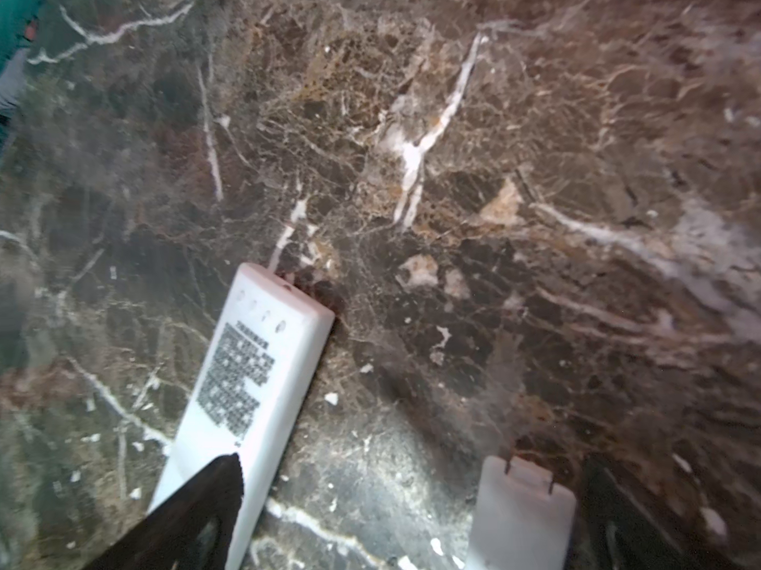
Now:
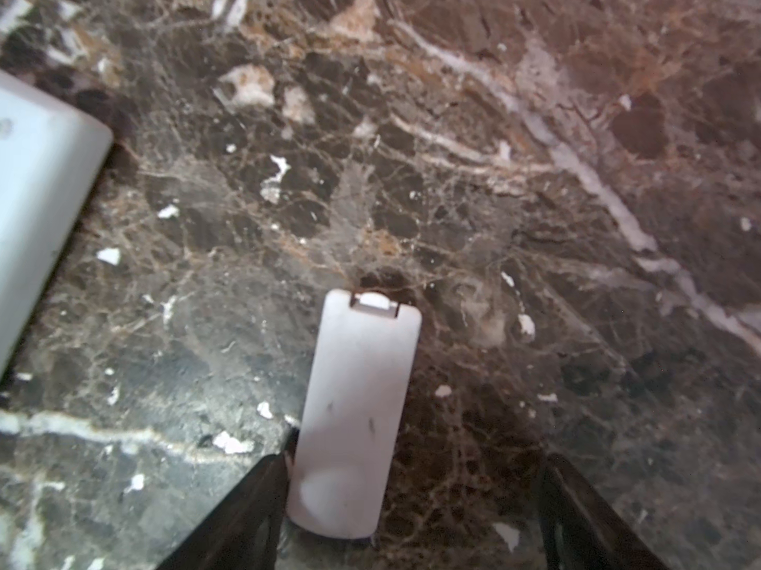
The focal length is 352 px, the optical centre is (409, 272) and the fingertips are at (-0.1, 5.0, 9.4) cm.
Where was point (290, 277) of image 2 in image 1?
[454, 431]
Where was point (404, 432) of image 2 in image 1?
out of view
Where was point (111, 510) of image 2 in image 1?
out of view
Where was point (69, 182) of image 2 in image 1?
[312, 354]
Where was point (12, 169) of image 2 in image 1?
[285, 353]
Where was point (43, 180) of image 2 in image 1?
[299, 357]
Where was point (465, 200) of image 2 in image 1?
[621, 371]
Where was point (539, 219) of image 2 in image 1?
[718, 397]
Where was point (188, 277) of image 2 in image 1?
[379, 420]
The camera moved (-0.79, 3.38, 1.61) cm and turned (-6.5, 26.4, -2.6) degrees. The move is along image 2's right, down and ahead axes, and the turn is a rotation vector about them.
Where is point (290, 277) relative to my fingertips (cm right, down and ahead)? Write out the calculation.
In image 1: (454, 431)
Lens distortion: small, but non-square pixels can throw off triangulation
Depth ~ 9.9 cm
Right of the camera = (x - centre x) * depth / focal length = (290 - 409) * 9.9 / 352 = -3.3 cm
Down from the camera = (y - centre y) * depth / focal length = (277 - 272) * 9.9 / 352 = 0.1 cm
Offset = (right, down, depth) - fingertips = (-3.3, 0.1, 9.9) - (-0.1, 5.0, 9.4) = (-3.2, -4.9, 0.5) cm
Between the fingers? no
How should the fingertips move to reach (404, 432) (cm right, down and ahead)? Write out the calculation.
In image 1: out of view, so can't triangulate
Depth ~ 9.8 cm
Right of the camera ~ -0.2 cm
Down from the camera ~ 4.2 cm
Offset = (right, down, depth) - fingertips = (-0.2, 4.2, 9.8) - (-0.1, 5.0, 9.4) = (-0.1, -0.8, 0.4) cm
Between the fingers? maybe
